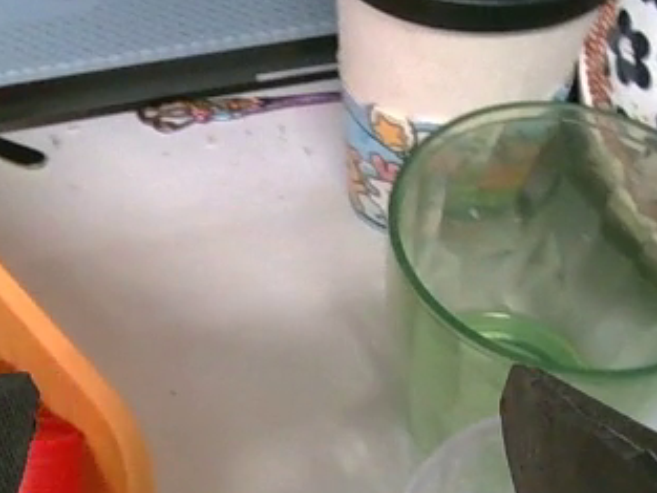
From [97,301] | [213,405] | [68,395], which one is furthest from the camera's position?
[97,301]

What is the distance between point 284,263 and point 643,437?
0.660ft

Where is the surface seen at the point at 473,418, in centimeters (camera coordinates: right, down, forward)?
(3.7, 4.4, 21.1)

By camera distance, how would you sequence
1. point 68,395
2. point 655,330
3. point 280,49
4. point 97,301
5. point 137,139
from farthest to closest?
point 137,139
point 280,49
point 97,301
point 655,330
point 68,395

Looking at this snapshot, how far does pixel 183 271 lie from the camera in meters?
0.30

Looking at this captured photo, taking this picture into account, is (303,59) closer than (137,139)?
Yes

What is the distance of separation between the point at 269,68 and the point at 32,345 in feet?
0.51

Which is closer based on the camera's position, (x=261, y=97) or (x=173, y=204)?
(x=173, y=204)

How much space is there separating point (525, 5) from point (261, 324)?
13.3cm

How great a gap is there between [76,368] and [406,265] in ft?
0.27

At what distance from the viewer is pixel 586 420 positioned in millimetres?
116

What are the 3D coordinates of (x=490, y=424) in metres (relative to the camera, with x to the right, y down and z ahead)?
(0.040, 0.044, 0.204)

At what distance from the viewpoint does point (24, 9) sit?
1.032 feet

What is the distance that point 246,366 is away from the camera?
273mm

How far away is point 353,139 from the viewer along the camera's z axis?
286mm

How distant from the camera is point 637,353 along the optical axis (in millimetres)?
238

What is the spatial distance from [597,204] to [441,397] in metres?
0.07

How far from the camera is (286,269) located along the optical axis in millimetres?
300

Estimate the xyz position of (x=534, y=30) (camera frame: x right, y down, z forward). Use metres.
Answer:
(0.054, -0.057, 0.226)

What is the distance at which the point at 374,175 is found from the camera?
28.8 centimetres

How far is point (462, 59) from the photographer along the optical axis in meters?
0.23

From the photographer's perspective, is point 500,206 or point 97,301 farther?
point 97,301

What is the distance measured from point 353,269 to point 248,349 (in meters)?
0.05
